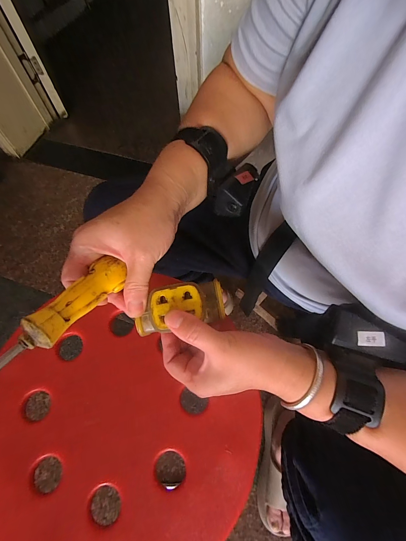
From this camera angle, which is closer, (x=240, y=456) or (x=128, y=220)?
(x=128, y=220)

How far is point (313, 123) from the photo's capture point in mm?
183

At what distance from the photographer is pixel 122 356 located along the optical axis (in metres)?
0.29

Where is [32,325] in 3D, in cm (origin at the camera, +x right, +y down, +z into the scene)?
(-10.9, 3.5, 16.0)

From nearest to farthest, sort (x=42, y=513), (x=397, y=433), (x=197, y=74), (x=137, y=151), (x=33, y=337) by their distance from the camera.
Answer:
(x=33, y=337) < (x=397, y=433) < (x=42, y=513) < (x=197, y=74) < (x=137, y=151)

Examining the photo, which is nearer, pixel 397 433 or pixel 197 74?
pixel 397 433

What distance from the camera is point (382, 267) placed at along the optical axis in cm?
19.1

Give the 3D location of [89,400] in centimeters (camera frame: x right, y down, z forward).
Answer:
(-12.5, 14.4, 27.7)

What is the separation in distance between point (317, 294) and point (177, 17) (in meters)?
0.59

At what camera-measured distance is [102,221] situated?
20.1 centimetres

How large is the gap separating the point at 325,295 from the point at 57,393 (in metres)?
0.34

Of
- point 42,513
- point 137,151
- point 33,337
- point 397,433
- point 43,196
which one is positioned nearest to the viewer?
point 33,337

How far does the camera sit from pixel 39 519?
0.756 feet

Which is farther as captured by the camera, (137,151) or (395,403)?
(137,151)

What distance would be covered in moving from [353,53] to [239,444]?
32.6 centimetres

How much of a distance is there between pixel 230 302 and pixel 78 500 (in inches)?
20.75

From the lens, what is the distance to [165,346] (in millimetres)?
243

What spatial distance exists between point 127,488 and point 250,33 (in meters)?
0.44

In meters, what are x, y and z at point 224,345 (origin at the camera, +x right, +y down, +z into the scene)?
(0.017, 0.059, 0.198)

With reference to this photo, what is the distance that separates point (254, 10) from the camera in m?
0.21

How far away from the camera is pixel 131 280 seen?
0.21 m

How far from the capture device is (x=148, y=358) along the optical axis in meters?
0.29
